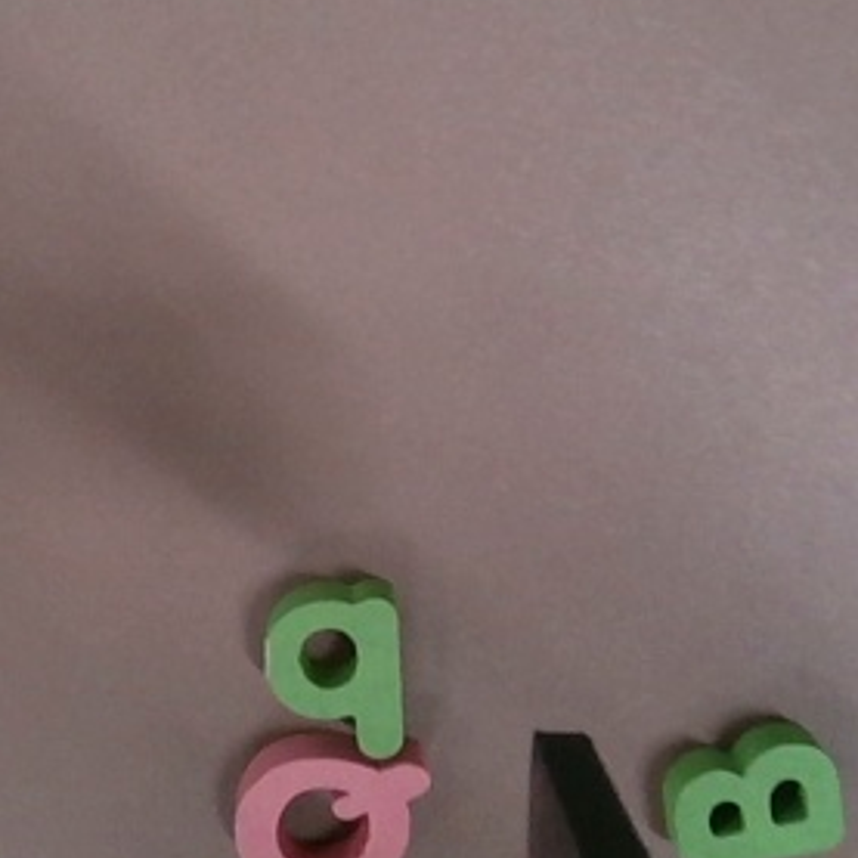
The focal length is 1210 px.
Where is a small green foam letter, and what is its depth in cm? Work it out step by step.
Position in the image: (751, 803)
Edge pixels: (668, 811), (838, 779)
Apparent span = √((838 - 668)² + (811 - 779)²) = 173 px
Real span ≈ 3.2 cm
Distance = focal length · real span / apparent span = 1210 · 3.2 / 173 = 22.4 cm
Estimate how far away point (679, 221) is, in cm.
19.9
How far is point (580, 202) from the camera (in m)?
0.198
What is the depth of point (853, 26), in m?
0.191
